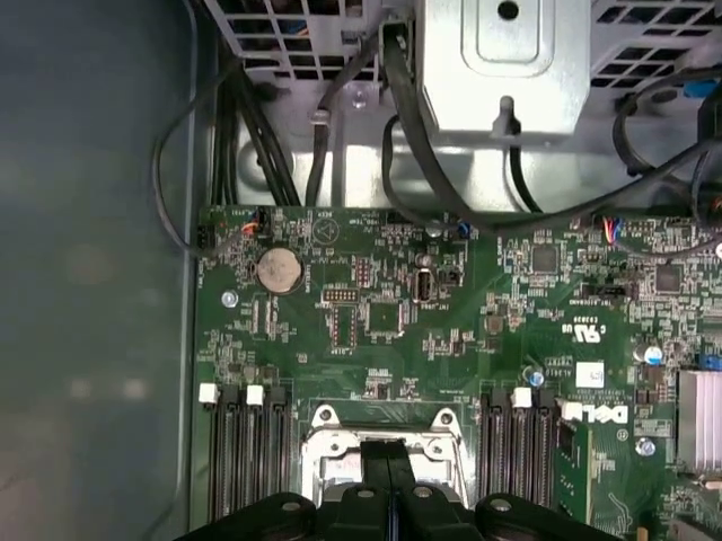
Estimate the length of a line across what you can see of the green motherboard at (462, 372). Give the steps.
Actual size ≈ 22.9 cm
Edge pixels: (195, 366), (703, 378)
Size in pixels = sqrt((703 - 195)^2 + (378 - 366)^2) = 508 px
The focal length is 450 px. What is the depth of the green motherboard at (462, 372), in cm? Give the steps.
Depth = focal length * actual size / size in pixels = 450 * 22.9 / 508 = 20.3 cm
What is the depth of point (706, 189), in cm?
21.2
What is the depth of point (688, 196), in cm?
20.5
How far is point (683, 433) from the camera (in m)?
0.20
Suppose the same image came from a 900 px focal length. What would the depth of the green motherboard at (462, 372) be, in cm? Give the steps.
Depth = focal length * actual size / size in pixels = 900 * 22.9 / 508 = 40.6 cm
